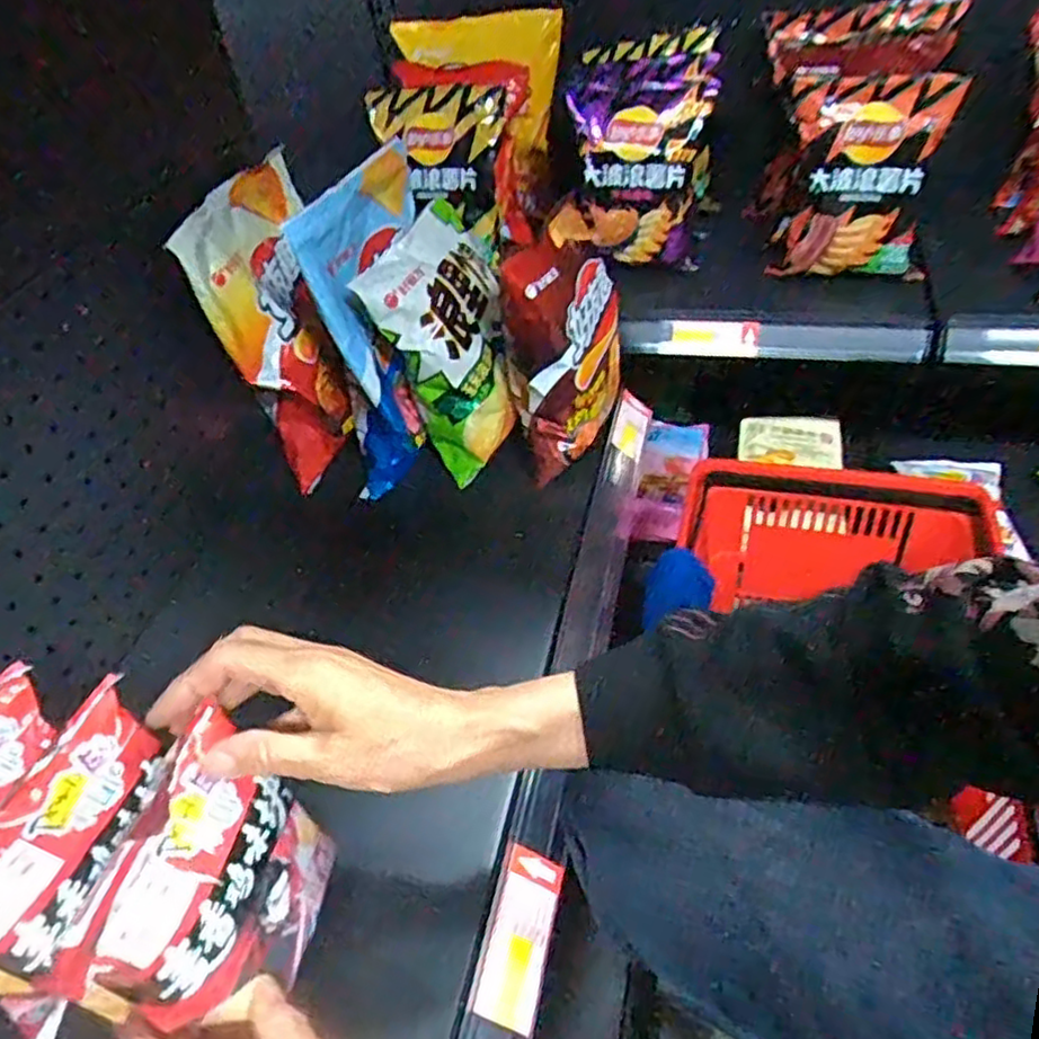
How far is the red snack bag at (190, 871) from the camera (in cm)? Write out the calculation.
Endpoints: (229, 717), (66, 998)
Real span ≈ 15.6 cm
Span in the image = √((229 − 66)² + (998 − 717)²) = 325 px
Focal length ≈ 760 px
Distance from the camera = focal length × real span ÷ span in the image = 760 × 15.6 ÷ 325 = 36.5 cm
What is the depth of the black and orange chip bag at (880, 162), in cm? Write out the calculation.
Endpoints: (790, 86), (970, 86)
Real span ≈ 19.8 cm
Span in the image = 970 − 790 = 180 px
Distance from the camera = focal length × real span ÷ span in the image = 760 × 19.8 ÷ 180 = 83.6 cm
